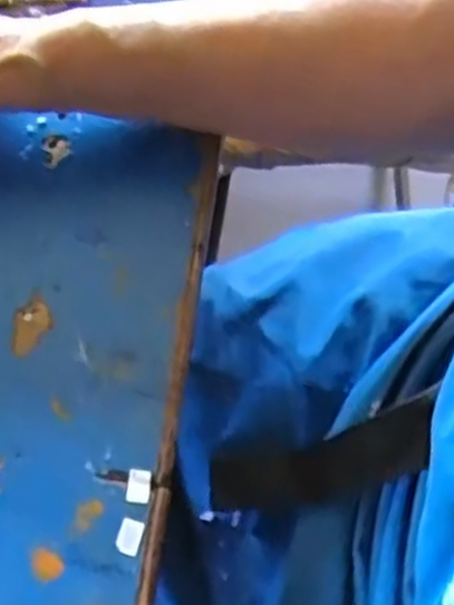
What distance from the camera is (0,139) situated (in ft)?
1.155

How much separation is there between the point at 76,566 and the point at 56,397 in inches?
2.54

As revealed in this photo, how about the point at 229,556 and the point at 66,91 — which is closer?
the point at 66,91

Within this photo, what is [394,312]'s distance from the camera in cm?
39.5

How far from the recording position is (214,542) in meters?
0.388

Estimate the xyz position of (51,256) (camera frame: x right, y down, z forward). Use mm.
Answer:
(-75, -20, 336)

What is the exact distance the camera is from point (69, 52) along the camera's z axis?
0.986 ft

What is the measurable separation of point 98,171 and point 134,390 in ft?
0.336

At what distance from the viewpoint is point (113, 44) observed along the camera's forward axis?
0.990 feet

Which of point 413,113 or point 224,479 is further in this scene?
point 224,479

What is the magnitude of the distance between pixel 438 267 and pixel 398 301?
2.7 cm

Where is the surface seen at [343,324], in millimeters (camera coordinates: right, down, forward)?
(56, 11, 394)

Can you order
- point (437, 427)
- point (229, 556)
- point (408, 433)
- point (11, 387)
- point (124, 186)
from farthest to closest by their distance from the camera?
point (229, 556) > point (124, 186) > point (11, 387) > point (408, 433) > point (437, 427)

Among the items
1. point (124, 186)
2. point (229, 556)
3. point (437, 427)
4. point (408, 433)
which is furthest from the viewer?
point (229, 556)

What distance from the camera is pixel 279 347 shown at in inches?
15.64

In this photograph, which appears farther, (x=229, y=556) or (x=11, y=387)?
(x=229, y=556)

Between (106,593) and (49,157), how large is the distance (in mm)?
186

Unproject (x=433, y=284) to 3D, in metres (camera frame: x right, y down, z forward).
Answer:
(0.100, -0.009, 0.401)

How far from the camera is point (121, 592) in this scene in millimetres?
291

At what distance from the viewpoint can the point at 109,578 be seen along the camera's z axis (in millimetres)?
292

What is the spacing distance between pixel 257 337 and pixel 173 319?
3.13 inches

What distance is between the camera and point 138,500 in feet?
0.995

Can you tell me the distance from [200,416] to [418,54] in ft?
0.644
